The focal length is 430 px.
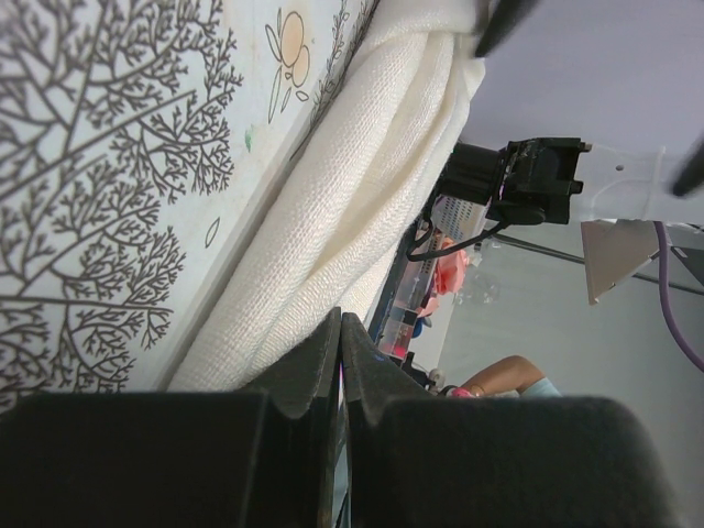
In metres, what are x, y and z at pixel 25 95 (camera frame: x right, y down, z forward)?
(-0.029, -0.016, 0.039)

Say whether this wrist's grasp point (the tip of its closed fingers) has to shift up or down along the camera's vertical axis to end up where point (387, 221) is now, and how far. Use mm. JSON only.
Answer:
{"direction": "up", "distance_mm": 30}

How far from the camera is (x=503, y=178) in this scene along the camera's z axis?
0.456 metres

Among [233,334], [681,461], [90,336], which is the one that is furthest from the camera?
[681,461]

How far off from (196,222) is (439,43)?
9.4cm

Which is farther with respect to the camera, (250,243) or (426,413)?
(250,243)

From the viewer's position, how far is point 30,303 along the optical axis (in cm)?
4.5

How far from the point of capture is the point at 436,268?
3.908 ft

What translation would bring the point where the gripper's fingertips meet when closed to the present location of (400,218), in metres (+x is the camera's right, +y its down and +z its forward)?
(0.018, -0.032, -0.028)

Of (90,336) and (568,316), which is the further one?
(568,316)

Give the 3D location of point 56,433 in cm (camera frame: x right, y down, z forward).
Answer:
(-2.2, 1.2, 3.2)

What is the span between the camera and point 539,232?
3.058m

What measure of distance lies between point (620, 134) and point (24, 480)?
83.2 centimetres

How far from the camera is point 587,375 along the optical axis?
2497 mm

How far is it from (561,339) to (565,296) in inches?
10.65

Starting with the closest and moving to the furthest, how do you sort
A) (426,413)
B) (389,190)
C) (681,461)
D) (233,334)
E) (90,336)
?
(426,413), (90,336), (233,334), (389,190), (681,461)

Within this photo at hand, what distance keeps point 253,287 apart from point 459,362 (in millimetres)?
2630

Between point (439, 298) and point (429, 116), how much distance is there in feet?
3.780

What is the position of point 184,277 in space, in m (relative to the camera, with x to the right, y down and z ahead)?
(-0.026, 0.002, 0.072)

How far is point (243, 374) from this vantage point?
0.088m

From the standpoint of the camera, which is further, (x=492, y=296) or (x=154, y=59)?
(x=492, y=296)

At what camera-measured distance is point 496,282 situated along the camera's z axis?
2698 mm

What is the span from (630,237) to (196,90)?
101.3 centimetres

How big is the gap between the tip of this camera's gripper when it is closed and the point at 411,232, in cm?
32.2

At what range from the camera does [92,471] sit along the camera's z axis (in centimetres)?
3.0

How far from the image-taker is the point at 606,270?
0.896 metres

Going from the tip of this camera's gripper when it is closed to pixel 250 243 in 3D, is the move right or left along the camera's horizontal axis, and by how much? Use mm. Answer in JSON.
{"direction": "left", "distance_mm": 19}
